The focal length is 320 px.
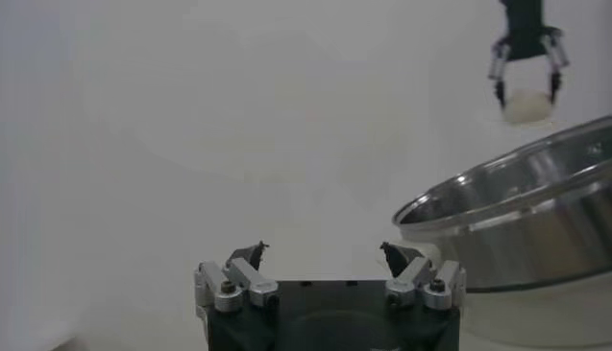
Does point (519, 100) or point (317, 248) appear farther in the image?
point (317, 248)

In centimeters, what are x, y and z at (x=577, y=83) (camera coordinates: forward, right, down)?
(81.3, 70.0, -23.6)

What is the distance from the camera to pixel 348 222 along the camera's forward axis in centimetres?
66.2

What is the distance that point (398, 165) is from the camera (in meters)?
0.699

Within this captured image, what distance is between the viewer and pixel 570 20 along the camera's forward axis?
0.835 metres

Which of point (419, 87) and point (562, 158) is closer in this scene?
point (562, 158)

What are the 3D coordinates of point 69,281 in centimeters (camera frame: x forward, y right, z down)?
(56.1, -42.5, 19.1)

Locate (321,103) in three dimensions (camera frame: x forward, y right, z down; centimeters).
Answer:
(67.4, 3.3, -15.3)

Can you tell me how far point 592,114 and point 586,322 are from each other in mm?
800

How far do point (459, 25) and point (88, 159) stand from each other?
2.827 feet

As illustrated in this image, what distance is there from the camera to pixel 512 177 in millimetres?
465

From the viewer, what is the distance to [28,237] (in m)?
0.556

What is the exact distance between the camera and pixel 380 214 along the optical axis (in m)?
0.677

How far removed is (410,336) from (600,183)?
0.690 feet

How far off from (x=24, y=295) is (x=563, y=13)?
4.478 feet

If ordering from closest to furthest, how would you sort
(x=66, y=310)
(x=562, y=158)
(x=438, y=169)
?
(x=562, y=158) → (x=66, y=310) → (x=438, y=169)

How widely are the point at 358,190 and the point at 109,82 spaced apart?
533 millimetres

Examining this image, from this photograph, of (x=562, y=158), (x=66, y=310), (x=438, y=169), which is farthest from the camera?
(x=438, y=169)

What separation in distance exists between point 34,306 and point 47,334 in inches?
2.15

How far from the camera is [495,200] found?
0.471 m

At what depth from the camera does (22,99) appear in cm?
56.8

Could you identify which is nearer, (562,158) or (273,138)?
(562,158)

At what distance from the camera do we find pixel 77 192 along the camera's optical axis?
0.573 meters
